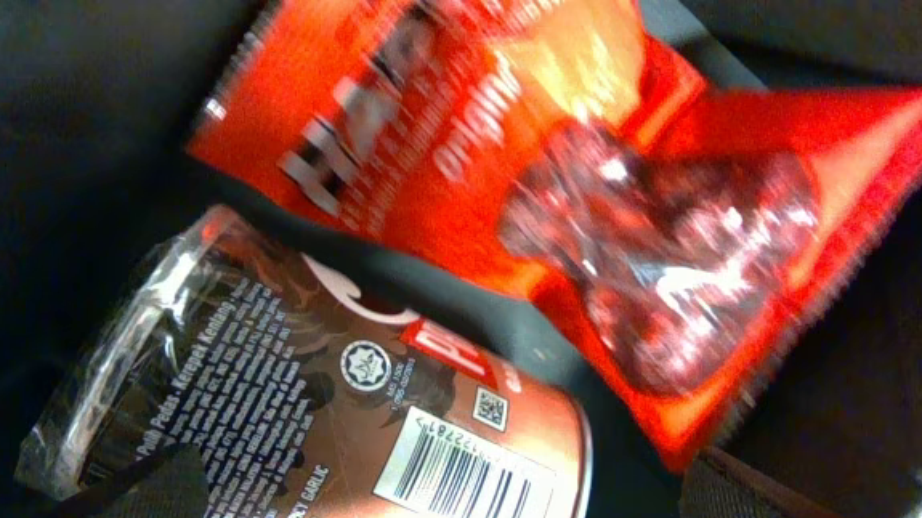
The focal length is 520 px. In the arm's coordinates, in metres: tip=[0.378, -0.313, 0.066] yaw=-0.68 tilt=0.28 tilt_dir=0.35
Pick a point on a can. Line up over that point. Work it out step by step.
Can: at (395, 456)
Spot straight below the gripper: (426, 441)
Offset right in the picture ~ -0.007 m
Offset up in the picture ~ -0.003 m
Picture right, in the arm's axes = (cos(yaw), sin(yaw)) = (cos(-0.68), sin(-0.68)) = (0.778, -0.629)
Picture up, in the arm's axes = (-sin(yaw), cos(yaw)) = (0.629, 0.778)
Move = offset right * picture right + offset up * picture up = -0.007 * (0.778, -0.629) + (-0.003) * (0.629, 0.778) = (-0.007, 0.002) m
Target = tip + move = (0.378, -0.313) + (-0.007, 0.002) = (0.371, -0.311) m
Distance to move = sqrt((-0.007)**2 + 0.002**2) = 0.007 m
Lined up already (within 0.02 m)? 0.007 < 0.02, so yes
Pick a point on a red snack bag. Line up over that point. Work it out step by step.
Red snack bag: at (491, 133)
Spot straight below the gripper: (426, 441)
Offset right in the picture ~ 0.014 m
Offset up in the picture ~ 0.062 m
Picture right, in the arm's axes = (cos(yaw), sin(yaw)) = (cos(-0.68), sin(-0.68)) = (0.778, -0.629)
Picture up, in the arm's axes = (-sin(yaw), cos(yaw)) = (0.629, 0.778)
Move = offset right * picture right + offset up * picture up = 0.014 * (0.778, -0.629) + 0.062 * (0.629, 0.778) = (0.050, 0.039) m
Target = tip + move = (0.378, -0.313) + (0.050, 0.039) = (0.428, -0.274) m
Distance to move = sqrt(0.050**2 + 0.039**2) = 0.063 m
Lined up already (within 0.02 m)? 0.063 >= 0.02, so no
